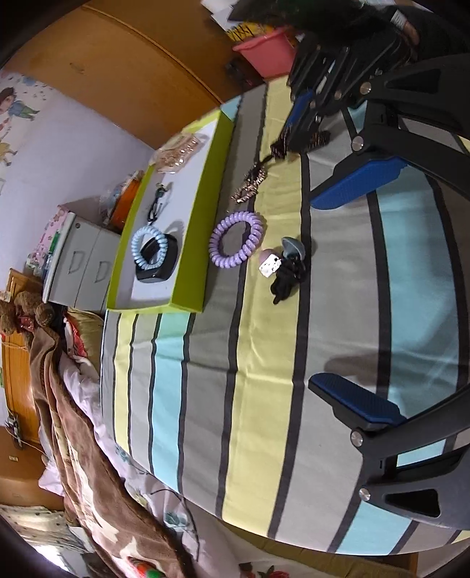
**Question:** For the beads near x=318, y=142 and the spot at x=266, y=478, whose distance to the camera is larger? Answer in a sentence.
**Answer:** My answer is the beads near x=318, y=142.

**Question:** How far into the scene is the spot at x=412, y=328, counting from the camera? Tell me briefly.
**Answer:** Close to 3.9 inches.

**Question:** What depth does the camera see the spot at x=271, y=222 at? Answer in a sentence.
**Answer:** That's 6.8 inches.

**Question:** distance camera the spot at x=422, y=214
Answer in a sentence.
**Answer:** The depth is 4.3 inches.

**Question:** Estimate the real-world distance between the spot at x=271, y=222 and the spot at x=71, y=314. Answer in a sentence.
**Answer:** My estimate is 41.4 inches.

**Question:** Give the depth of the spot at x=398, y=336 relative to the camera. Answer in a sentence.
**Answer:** It's roughly 4.1 inches from the lens.

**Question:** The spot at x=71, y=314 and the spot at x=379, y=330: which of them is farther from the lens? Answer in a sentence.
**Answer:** The spot at x=71, y=314 is more distant.

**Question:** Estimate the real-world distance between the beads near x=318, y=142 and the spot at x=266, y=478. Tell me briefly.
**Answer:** approx 11.1 inches

